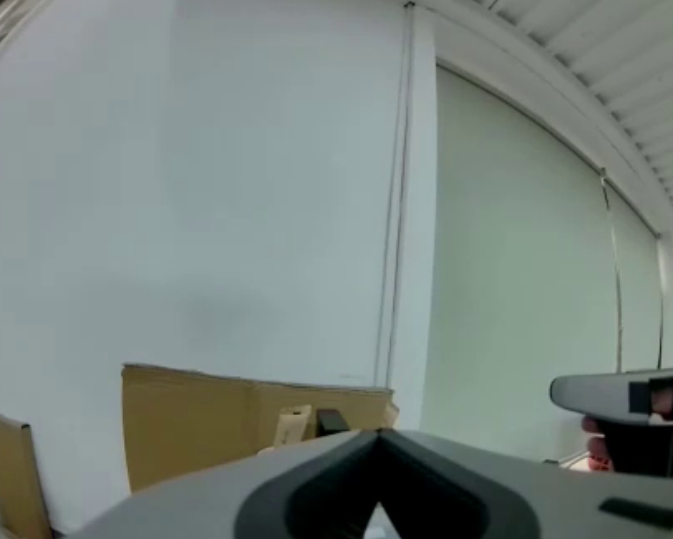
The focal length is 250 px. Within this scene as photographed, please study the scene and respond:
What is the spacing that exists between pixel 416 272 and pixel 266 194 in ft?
1.389

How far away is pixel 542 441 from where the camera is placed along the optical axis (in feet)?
2.533

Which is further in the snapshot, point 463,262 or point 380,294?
point 463,262

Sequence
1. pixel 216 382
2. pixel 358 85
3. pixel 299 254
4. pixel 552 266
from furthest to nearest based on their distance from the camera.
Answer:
1. pixel 552 266
2. pixel 358 85
3. pixel 299 254
4. pixel 216 382

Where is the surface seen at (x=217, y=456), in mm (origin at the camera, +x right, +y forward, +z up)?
(-277, 440, -396)

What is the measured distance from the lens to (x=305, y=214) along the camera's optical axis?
2.059 feet

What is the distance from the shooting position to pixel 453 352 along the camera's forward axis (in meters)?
0.776

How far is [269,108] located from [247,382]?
28.40 inches

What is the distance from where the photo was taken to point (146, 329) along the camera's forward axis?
501 mm

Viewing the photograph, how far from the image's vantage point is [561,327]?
0.935m

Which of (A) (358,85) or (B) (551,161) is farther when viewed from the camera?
(B) (551,161)

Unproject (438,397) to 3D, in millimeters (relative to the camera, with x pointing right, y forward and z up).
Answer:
(340, 725, -430)

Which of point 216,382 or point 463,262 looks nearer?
point 216,382

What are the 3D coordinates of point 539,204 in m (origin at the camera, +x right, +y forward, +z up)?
(1.058, 1.078, 0.389)

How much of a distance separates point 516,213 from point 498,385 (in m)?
0.807

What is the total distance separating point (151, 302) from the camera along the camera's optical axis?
517 millimetres

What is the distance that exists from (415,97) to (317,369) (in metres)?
0.914

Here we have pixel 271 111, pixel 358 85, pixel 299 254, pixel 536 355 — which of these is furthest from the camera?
pixel 536 355

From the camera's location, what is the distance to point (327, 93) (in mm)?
728

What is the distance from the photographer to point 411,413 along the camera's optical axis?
524 mm

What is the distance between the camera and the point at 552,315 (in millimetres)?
933

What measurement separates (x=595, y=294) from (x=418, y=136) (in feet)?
4.932

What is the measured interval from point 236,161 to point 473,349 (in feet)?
3.146
